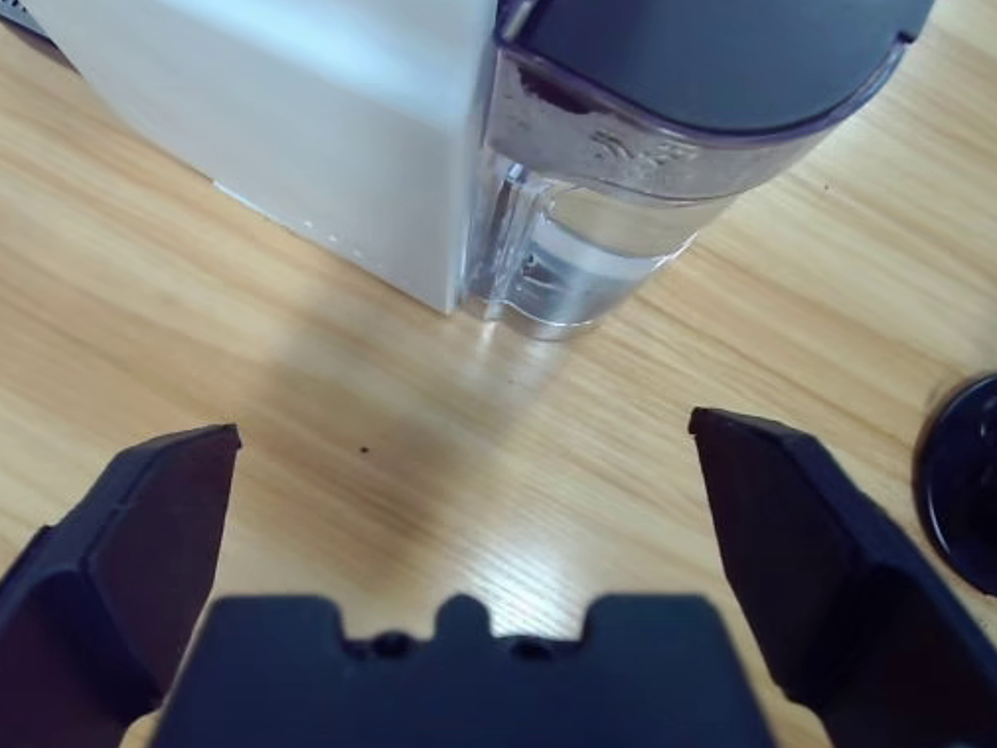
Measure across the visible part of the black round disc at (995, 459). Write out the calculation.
Real span ≈ 10.5 cm
Edges: (995, 374), (995, 595)
Span in pixels = 595 − 374 = 221 px
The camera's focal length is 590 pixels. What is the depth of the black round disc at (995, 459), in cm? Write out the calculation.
Distance = focal length × real span / span in pixels = 590 × 10.5 / 221 = 28.0 cm
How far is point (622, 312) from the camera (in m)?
0.278
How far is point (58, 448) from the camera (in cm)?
26.3
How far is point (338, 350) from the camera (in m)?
0.271
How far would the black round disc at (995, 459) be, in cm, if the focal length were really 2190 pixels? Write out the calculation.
Distance = focal length × real span / span in pixels = 2190 × 10.5 / 221 = 104.0 cm
